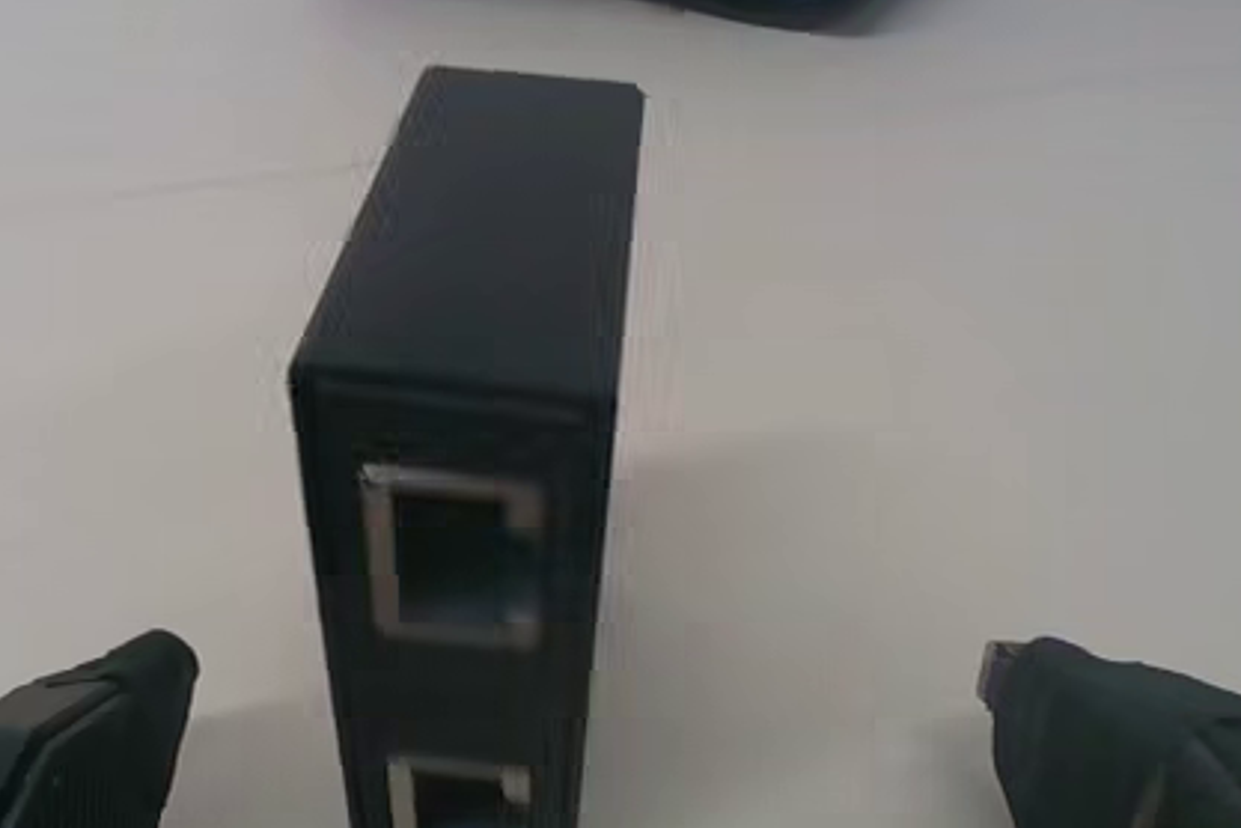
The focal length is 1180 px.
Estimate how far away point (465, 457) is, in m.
0.07
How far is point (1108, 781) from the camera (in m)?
0.08
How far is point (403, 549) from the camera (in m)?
0.08
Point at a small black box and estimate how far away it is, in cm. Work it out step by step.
Position in the image: (468, 457)
Endpoints: (298, 472), (609, 501)
Size in the image = √((609 - 298)² + (501 - 472)²) = 312 px
Physical size ≈ 2.0 cm
Depth = focal length × physical size / size in the image = 1180 × 2.0 / 312 = 7.6 cm
